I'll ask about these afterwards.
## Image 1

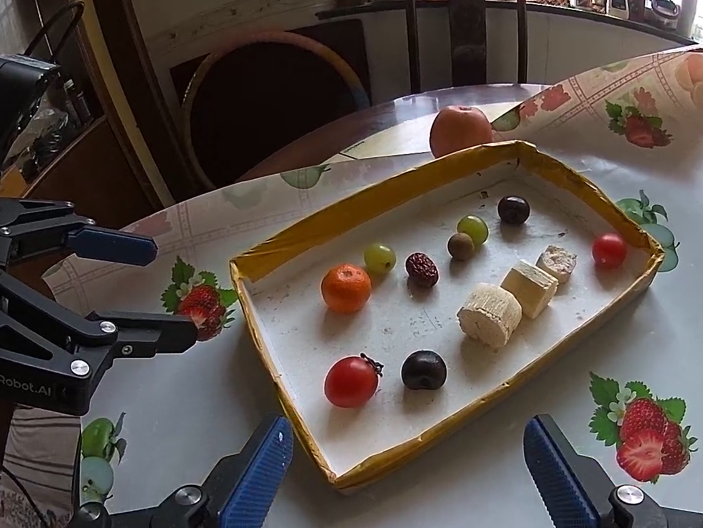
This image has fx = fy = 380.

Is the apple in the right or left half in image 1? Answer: right
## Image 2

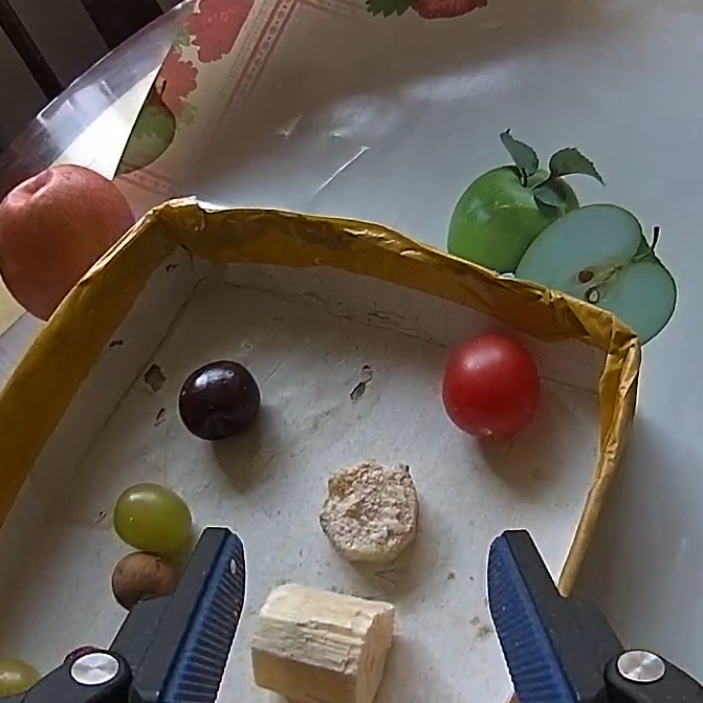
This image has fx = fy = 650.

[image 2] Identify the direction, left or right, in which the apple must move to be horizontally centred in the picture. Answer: right
